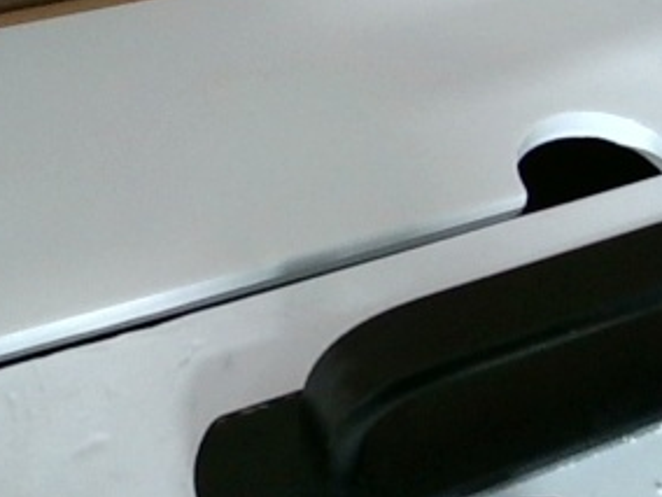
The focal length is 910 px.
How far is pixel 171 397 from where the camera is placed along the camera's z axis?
178 mm

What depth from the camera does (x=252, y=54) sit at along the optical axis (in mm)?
236

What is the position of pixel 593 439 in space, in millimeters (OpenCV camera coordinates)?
(48, 35, 170)

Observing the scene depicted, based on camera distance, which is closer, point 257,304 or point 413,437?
point 413,437

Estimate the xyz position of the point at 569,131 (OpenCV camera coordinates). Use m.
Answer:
(0.059, -0.029, 0.222)

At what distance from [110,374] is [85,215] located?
0.04 meters

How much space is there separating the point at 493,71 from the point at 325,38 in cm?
4.6

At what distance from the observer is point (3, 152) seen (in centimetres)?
21.2

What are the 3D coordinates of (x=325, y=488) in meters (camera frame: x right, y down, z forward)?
(-0.001, 0.042, 0.162)

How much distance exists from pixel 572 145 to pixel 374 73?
0.05m

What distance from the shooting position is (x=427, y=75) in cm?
23.2

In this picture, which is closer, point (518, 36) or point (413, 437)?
point (413, 437)

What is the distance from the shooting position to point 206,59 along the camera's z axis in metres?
0.23

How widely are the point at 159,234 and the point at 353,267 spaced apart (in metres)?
0.04

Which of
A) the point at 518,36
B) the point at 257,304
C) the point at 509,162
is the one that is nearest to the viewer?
the point at 257,304

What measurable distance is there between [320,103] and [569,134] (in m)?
0.06

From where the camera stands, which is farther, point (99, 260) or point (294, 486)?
point (99, 260)

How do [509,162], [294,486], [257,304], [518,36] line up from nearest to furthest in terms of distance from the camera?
[294,486] < [257,304] < [509,162] < [518,36]

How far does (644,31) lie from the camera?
0.25 meters

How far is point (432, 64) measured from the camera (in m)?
0.24

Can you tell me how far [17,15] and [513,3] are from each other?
5.48 inches

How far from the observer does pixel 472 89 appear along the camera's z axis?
0.23m

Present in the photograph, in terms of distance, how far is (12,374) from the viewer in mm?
180
